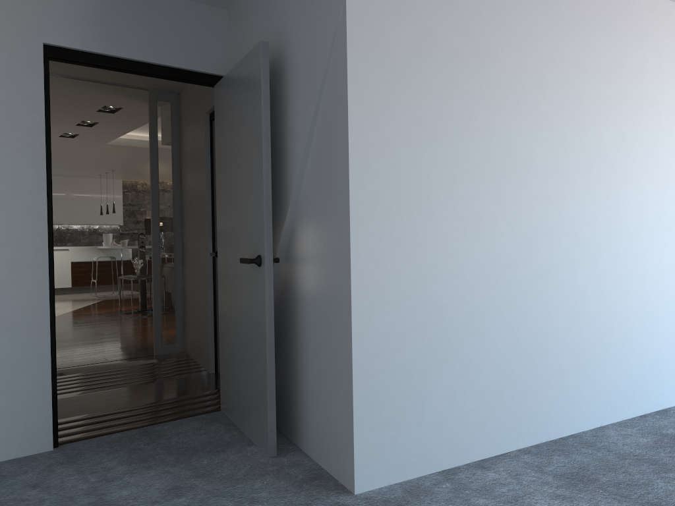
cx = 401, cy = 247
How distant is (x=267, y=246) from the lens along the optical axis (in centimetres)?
282

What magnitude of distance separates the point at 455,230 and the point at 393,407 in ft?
2.76

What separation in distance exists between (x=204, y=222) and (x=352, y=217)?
2758mm

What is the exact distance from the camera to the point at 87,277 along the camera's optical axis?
12.4 metres

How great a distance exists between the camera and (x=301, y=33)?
2.74m

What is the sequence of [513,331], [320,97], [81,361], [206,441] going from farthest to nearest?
[81,361] > [206,441] > [513,331] > [320,97]

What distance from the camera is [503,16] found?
2840mm

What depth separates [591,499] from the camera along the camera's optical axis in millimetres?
2340

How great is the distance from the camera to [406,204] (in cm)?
254

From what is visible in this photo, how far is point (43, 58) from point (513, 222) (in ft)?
8.34

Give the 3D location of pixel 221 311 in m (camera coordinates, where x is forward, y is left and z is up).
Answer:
(3.57, 1.11, -0.40)

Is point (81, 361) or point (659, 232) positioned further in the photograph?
point (81, 361)

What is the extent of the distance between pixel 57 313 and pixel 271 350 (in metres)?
7.65

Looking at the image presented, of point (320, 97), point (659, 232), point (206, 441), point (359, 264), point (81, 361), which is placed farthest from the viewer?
point (81, 361)

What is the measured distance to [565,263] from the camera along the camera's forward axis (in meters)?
3.08

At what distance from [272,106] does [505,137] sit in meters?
1.23

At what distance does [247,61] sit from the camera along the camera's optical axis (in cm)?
299

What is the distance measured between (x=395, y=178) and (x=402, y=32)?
2.10 feet

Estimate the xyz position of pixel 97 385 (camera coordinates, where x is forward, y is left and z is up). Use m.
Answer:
(4.35, 2.28, -1.04)

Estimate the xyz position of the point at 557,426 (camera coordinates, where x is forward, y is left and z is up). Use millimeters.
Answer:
(3049, -819, -944)

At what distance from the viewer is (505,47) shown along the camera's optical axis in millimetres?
2849

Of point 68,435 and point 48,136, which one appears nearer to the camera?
point 48,136

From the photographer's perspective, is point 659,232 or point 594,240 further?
point 659,232
